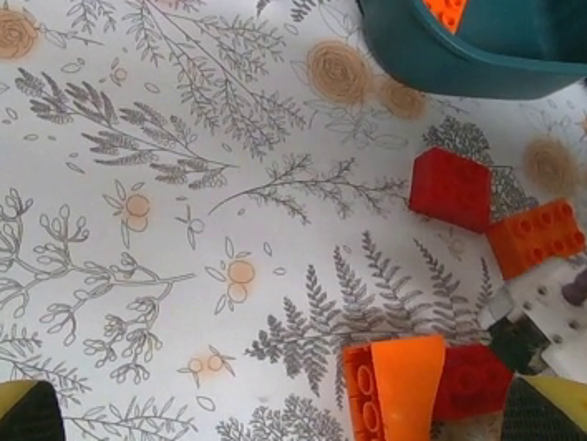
For someone facing the lens head-on, which arm, right or left, would have to reach across their body to touch the teal tray at (553, 20)?
[1] right
[2] left
Answer:
[1] right
A vertical partition drawn in the image halfway between the red lego at (450, 183) and the orange brick at (546, 232) splits the picture in two. Which part holds the red lego at (450, 183): left or right?
[1] left
[2] right
Answer:
[1] left
In image terms, which way, right or left, should the gripper shift to go from the orange brick at (546, 232) over to the red lego at (450, 183)?
[1] left
[2] right
Answer:
[1] left
